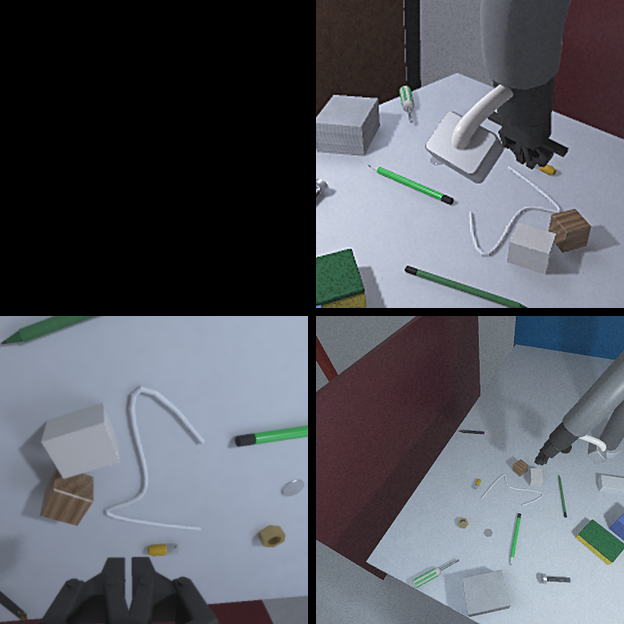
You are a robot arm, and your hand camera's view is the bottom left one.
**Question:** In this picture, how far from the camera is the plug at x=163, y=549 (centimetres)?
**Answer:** 31.0 cm

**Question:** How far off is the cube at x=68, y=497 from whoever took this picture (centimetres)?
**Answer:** 20.4 cm

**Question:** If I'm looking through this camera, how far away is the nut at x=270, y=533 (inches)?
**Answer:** 12.8 in

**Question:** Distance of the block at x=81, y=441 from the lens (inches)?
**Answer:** 7.0 in

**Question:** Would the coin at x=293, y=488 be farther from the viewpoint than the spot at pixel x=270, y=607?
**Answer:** No

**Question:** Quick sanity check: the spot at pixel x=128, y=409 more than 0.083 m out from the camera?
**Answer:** Yes

